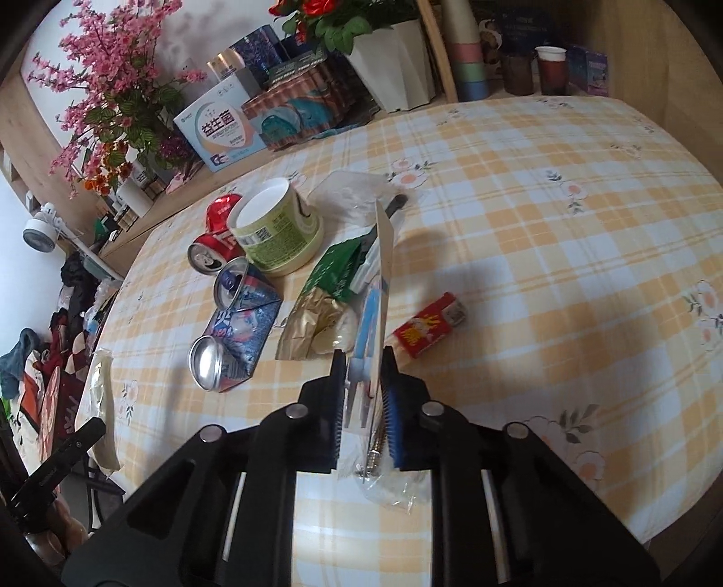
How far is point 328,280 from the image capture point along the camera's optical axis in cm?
19.9

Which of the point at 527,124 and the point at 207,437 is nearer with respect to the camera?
the point at 207,437

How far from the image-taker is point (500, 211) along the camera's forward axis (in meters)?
0.216

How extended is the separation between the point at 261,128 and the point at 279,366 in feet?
1.860

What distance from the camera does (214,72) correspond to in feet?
1.757

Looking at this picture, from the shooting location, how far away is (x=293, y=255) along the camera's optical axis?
0.814 feet

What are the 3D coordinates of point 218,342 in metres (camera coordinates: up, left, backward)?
(-0.045, 0.121, -0.210)

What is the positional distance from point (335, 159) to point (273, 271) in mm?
220

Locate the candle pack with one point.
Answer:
(377, 289)

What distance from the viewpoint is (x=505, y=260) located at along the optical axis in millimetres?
188

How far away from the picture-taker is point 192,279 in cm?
33.3

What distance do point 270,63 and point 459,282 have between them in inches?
29.93

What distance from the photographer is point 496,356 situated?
153mm

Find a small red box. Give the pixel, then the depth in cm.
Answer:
(432, 329), 16.9 cm

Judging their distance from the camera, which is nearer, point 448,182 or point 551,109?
point 448,182

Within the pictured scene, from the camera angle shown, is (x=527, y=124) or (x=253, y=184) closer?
(x=527, y=124)

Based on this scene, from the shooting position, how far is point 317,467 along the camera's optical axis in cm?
6.1

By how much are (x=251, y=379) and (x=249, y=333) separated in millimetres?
42

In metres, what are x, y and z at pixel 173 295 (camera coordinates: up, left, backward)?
(-0.009, 0.268, -0.332)
